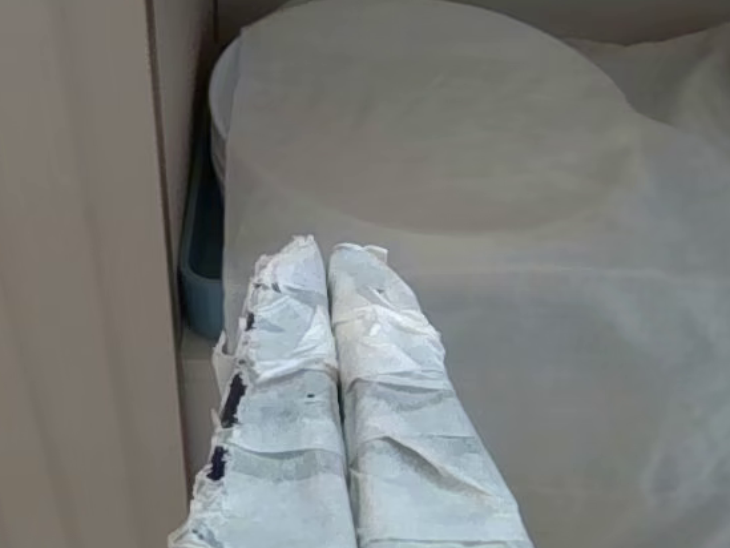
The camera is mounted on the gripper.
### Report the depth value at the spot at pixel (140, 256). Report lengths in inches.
The spot at pixel (140, 256) sits about 14 in away.

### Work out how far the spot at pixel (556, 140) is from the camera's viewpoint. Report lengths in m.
That's 0.51 m.

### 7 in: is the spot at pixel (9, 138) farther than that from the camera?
yes

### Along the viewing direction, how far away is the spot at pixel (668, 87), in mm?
The depth is 572 mm.

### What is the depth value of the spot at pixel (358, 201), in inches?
Estimated at 17 in.

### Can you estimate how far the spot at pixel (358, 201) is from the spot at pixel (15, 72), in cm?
They're about 19 cm apart.

